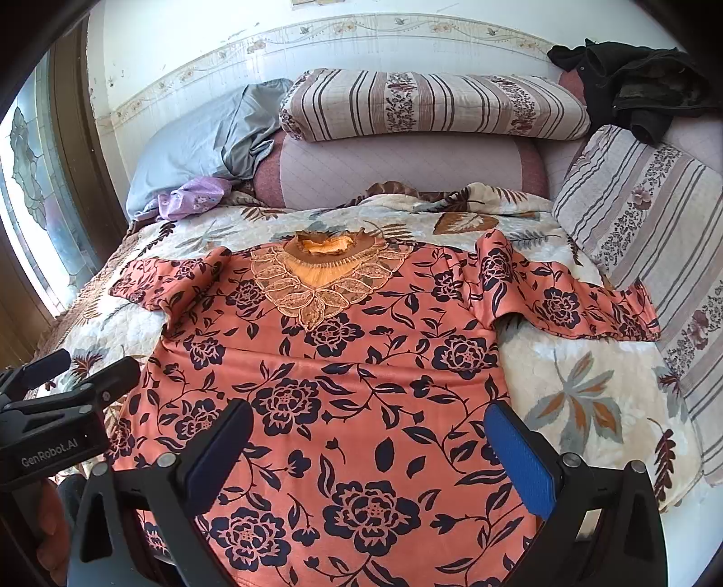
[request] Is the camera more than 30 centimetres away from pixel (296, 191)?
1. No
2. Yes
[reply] 2
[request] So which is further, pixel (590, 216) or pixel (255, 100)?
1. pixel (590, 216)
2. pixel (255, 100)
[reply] 2
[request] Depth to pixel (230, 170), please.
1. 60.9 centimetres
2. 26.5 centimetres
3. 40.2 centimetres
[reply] 1
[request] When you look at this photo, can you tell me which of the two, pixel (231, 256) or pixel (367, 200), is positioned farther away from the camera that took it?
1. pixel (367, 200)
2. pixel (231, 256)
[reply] 1
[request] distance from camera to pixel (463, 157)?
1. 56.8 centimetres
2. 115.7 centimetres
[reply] 1
